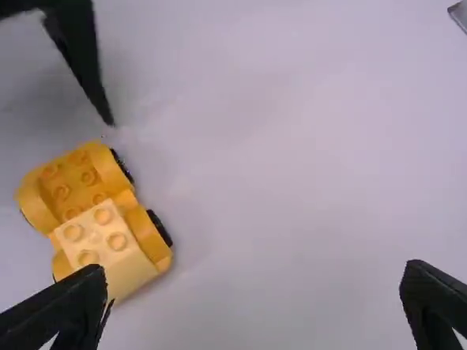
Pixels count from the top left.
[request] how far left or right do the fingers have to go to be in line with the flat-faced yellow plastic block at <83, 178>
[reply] 10.5 centimeters to the left
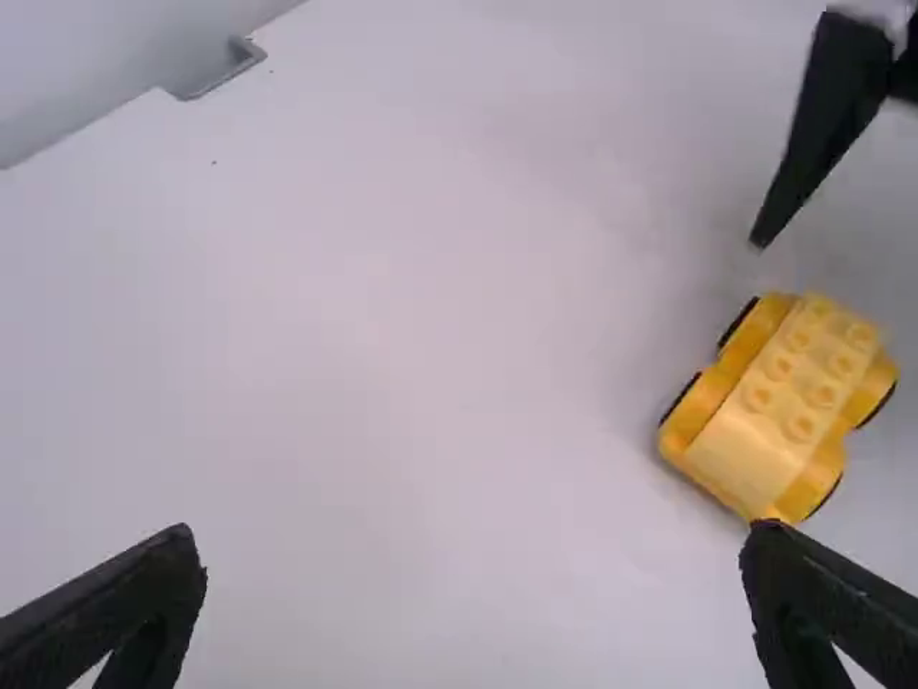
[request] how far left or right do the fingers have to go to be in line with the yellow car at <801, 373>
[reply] 11.8 centimeters to the right
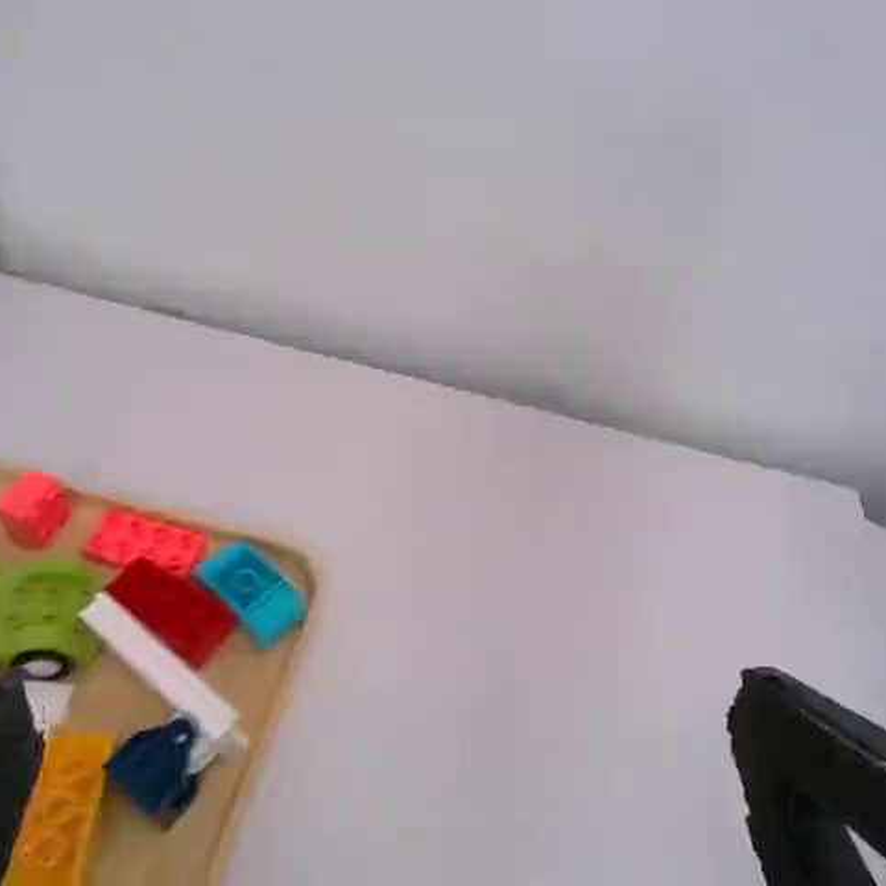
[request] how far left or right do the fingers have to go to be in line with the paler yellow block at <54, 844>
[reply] 13.7 centimeters to the left
